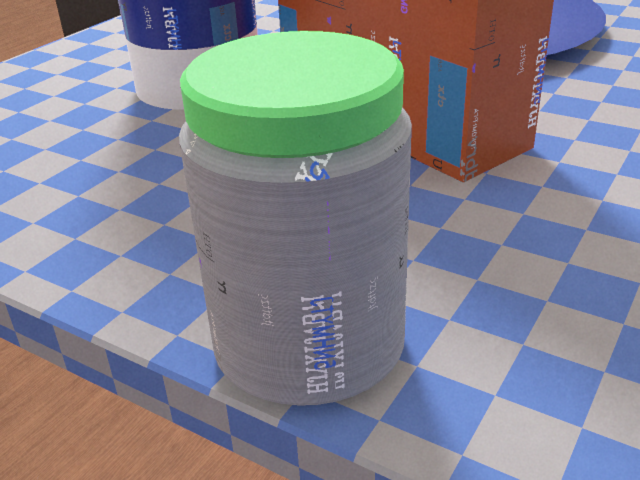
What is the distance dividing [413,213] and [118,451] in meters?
1.130

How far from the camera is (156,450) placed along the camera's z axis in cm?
133.2

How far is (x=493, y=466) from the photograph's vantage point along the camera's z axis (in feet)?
0.764

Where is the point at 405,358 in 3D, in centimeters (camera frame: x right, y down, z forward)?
(3.2, 4.5, 27.5)

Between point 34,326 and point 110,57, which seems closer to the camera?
point 34,326

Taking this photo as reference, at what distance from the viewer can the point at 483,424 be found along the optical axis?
0.247 metres

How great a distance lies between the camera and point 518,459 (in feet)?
0.770

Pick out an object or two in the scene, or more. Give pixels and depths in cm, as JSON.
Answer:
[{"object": "jar", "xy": [300, 210], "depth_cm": 20.6}]

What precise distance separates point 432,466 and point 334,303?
0.062 m

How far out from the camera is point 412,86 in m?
0.385

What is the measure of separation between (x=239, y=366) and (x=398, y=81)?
0.110 m

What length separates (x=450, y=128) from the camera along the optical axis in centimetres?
37.5

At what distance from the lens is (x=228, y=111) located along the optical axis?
0.198 metres

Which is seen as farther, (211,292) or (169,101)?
(169,101)

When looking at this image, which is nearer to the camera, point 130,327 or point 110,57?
point 130,327

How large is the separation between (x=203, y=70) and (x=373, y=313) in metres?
0.093

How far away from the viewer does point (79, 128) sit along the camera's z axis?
0.460 meters

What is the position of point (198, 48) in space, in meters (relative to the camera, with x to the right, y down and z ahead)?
(-0.076, -0.120, 0.456)
